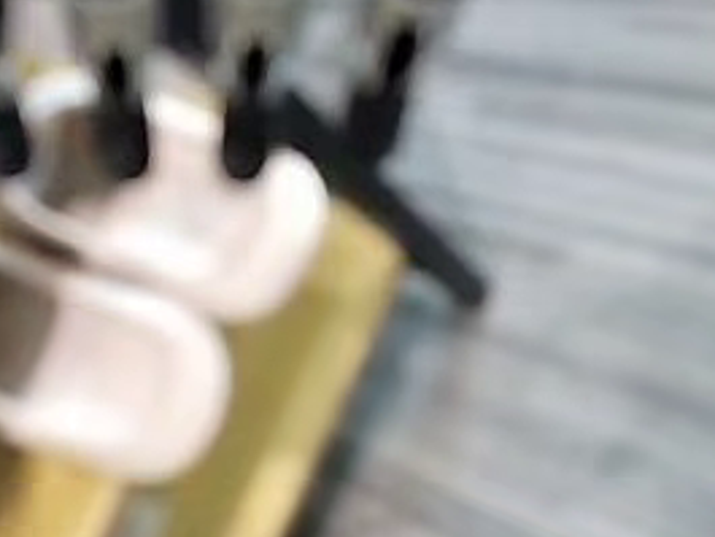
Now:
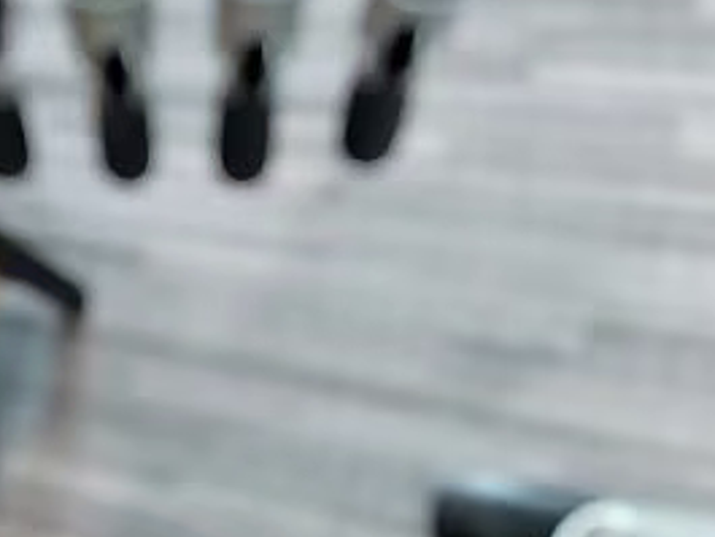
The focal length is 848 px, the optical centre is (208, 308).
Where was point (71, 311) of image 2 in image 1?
[466, 305]
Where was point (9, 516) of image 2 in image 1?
[375, 495]
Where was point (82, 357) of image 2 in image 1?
[473, 353]
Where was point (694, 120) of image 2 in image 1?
out of view
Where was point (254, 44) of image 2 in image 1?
on the gripper
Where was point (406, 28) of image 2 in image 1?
on the gripper
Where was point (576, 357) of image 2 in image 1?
out of view
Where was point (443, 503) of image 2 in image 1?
out of view
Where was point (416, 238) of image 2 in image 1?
out of view
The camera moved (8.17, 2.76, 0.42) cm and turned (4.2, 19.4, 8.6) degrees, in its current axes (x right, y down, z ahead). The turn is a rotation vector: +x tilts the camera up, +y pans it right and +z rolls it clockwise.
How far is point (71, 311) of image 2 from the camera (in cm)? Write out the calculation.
Same point in image 1: (466, 305)
Lens distortion: small
With the camera's turn undone = (466, 305) rotated by (-4.2, -19.4, -8.6) degrees = (174, 351)
Disparity in x = 174 − 71 = 103 px
Pixels from centre = 174 − 208 = -34 px
Depth = (focal length × move right − pixels from centre × move ahead) ÷ disparity = (848 × 8.17 − (-34) × 0.42) ÷ 103 = (6928.16 − (-14.28)) ÷ 103 = 6942.44 ÷ 103 = 67.4 cm
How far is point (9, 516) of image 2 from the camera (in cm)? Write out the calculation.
Same point in image 1: (375, 495)
Lens distortion: small
With the camera's turn undone = (375, 495) rotated by (-4.2, -19.4, -8.6) degrees = (117, 553)
Disparity in x = 117 − 9 = 108 px
Pixels from centre = 117 − 208 = -91 px
Depth = (focal length × move right − pixels from centre × move ahead) ÷ disparity = (848 × 8.17 − (-91) × 0.42) ÷ 108 = (6928.16 − (-38.22)) ÷ 108 = 6966.38 ÷ 108 = 64.5 cm
